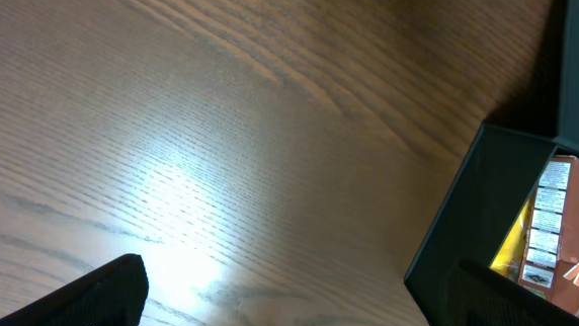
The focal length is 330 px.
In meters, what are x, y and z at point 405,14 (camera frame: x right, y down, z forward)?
(0.098, -0.126, 0.274)

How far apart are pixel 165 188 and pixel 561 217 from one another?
321mm

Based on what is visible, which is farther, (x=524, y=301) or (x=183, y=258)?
(x=183, y=258)

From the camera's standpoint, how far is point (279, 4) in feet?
0.867

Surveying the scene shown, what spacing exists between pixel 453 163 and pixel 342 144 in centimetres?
11.3

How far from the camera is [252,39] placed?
27.0 cm

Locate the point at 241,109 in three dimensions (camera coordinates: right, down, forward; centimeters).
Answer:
(-4.2, -4.6, 28.6)

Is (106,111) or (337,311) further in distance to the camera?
(337,311)

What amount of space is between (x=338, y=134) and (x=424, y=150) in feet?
0.280

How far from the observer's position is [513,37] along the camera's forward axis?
28.6 centimetres

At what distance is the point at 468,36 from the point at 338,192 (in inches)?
7.11

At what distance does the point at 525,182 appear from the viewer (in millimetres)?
245

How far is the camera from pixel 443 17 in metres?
0.277

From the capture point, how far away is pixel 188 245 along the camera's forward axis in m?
0.318

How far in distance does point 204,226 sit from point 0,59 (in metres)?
0.213

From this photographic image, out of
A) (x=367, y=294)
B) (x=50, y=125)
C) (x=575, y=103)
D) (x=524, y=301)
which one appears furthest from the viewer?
(x=367, y=294)

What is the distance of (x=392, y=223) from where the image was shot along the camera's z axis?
1.078 ft

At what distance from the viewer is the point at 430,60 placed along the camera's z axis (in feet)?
0.938

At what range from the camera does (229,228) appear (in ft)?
1.038

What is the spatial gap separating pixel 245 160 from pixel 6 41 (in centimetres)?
20.9

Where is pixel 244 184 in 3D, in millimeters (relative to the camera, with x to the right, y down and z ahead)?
(-41, 20, 306)

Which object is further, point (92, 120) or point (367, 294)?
point (367, 294)

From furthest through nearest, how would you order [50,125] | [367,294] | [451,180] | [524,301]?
[367,294]
[451,180]
[50,125]
[524,301]
